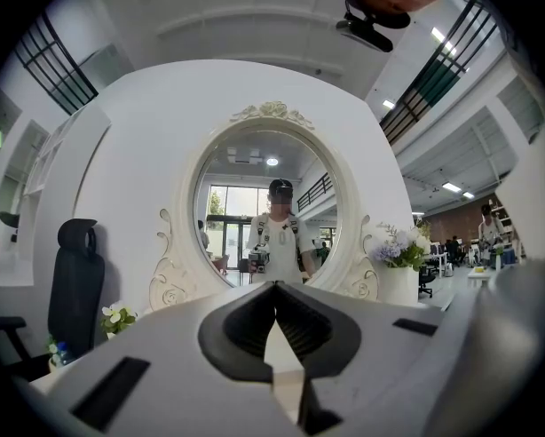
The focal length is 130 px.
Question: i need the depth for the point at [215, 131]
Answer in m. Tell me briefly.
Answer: The point at [215, 131] appears at a camera distance of 0.378 m.

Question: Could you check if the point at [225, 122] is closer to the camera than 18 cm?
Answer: Nope

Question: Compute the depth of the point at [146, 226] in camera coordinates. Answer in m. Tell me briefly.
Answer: The distance from the camera to the point at [146, 226] is 0.289 m.

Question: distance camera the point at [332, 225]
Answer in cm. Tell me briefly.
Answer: The estimated depth of the point at [332, 225] from the camera is 39.8 cm.

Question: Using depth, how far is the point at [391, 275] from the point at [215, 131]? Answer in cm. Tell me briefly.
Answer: The straight-line distance between the point at [391, 275] and the point at [215, 131] is 76.0 cm.

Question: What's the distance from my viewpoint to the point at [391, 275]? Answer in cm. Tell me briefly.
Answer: In camera coordinates, the point at [391, 275] has a depth of 33.9 cm.

